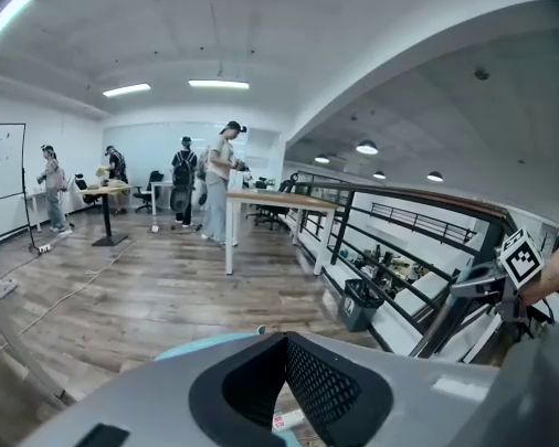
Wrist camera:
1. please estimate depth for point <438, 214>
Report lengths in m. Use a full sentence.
The distance from the camera to point <438, 214> is 4.64 m.
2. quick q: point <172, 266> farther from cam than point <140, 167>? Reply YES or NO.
NO
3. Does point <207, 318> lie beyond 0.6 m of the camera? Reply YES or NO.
YES
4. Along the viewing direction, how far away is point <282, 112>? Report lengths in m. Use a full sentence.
Point <282, 112> appears at a camera distance of 4.25 m.
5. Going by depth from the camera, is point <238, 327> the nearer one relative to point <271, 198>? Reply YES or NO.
YES
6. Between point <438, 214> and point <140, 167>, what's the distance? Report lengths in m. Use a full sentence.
Point <140, 167> lies at a distance from point <438, 214> of about 9.52 m.
